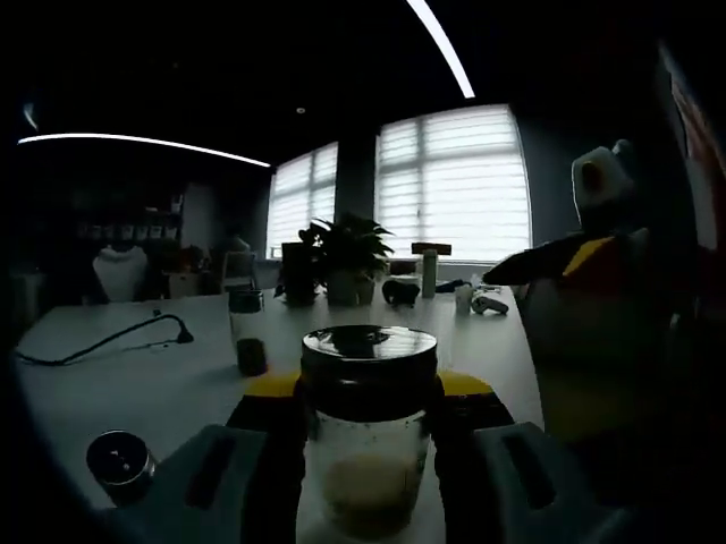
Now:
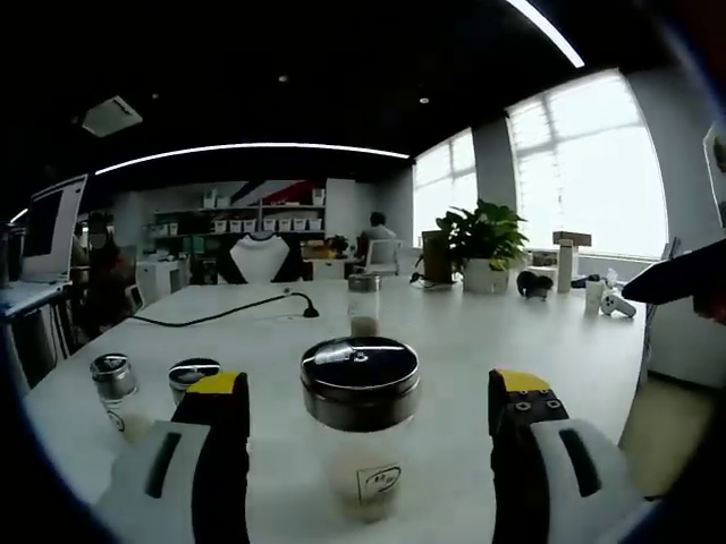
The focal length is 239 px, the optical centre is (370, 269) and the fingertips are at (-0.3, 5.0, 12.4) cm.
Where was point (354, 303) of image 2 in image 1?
[237, 324]
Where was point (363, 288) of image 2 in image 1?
[244, 307]
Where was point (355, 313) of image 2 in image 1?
[240, 335]
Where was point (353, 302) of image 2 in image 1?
[236, 323]
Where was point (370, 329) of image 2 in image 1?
[254, 350]
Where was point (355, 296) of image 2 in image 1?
[239, 316]
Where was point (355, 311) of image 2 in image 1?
[239, 333]
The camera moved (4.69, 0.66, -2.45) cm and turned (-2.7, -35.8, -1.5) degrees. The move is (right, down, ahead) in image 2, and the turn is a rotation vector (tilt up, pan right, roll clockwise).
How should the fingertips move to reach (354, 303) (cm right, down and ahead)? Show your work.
Match in image 1: (237, 324)
Lens distortion: too large to triangulate
Depth ~ 38.1 cm
Right of the camera = (x - centre x) * depth / focal length = (354 - 370) * 38.1 / 239 = -2.6 cm
Down from the camera = (y - centre y) * depth / focal length = (303 - 269) * 38.1 / 239 = 5.4 cm
From the fingertips = (right, down, depth) - fingertips = (-2.6, 5.4, 38.1) - (-0.3, 5.0, 12.4) = (-2.3, 0.4, 25.7) cm
Would closing now pinch that exact spot? no
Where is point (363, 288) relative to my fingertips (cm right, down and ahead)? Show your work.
Match in image 1: (244, 307)
Lens distortion: too large to triangulate
Depth ~ 37.3 cm
Right of the camera = (x - centre x) * depth / focal length = (363 - 370) * 37.3 / 239 = -1.1 cm
Down from the camera = (y - centre y) * depth / focal length = (288 - 269) * 37.3 / 239 = 3.0 cm
From the fingertips = (right, down, depth) - fingertips = (-1.1, 3.0, 37.3) - (-0.3, 5.0, 12.4) = (-0.8, -2.0, 24.9) cm
Would closing now pinch that exact spot? no
